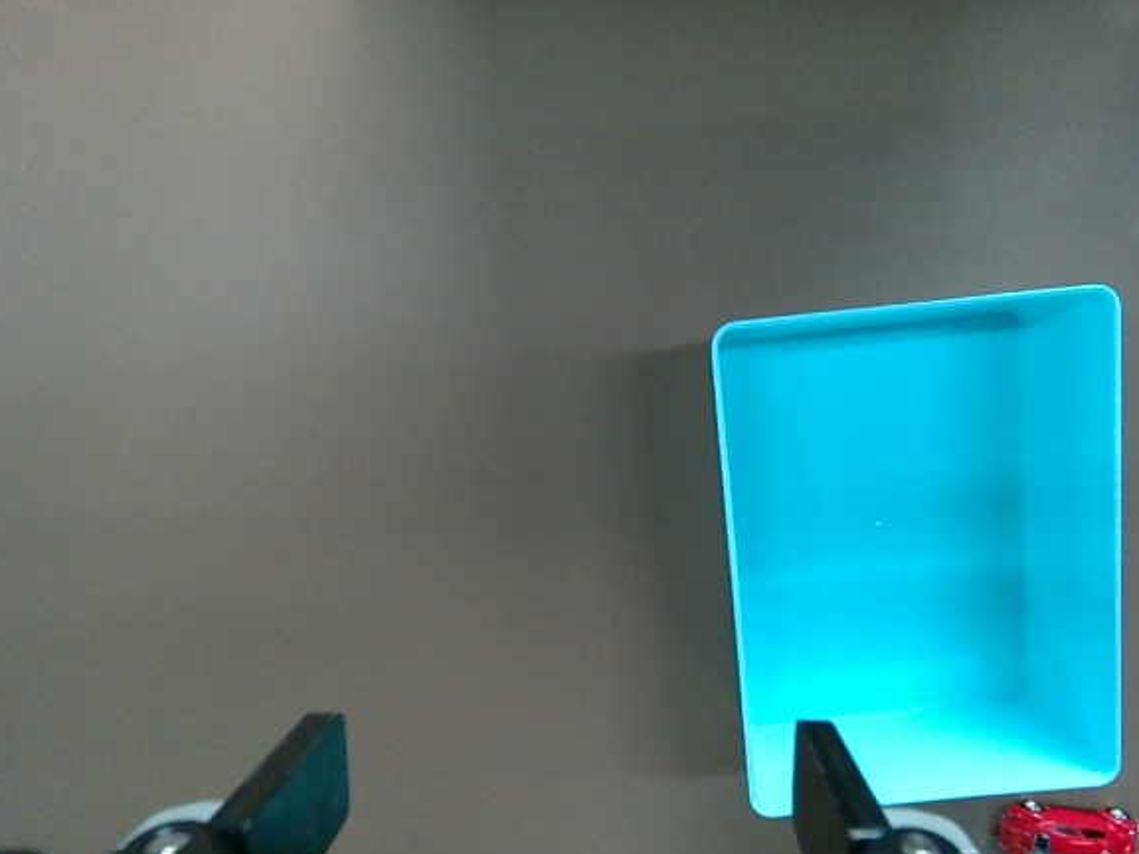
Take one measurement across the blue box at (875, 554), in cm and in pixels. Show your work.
Actual span ≈ 25.5 cm
Opposite edges: (730, 567), (1120, 534)
Apparent span = sqrt((1120 - 730)^2 + (567 - 534)^2) = 391 px
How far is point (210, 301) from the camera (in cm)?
54.7
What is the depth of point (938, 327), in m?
0.549
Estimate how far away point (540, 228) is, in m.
0.537
